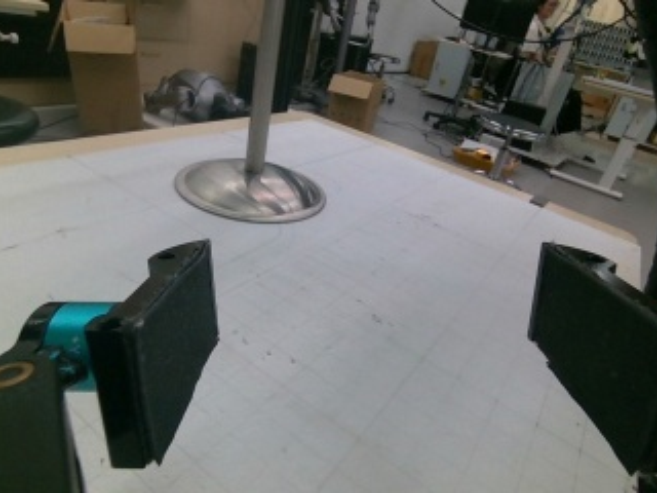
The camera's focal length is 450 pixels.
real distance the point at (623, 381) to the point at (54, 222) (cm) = 36.1
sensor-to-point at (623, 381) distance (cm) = 7.3
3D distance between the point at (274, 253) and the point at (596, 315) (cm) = 28.6
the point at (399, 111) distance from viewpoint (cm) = 372.3
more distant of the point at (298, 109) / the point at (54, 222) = point at (298, 109)
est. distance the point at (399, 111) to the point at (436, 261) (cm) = 355.6
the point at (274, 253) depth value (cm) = 35.1
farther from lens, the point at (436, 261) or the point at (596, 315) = point at (436, 261)
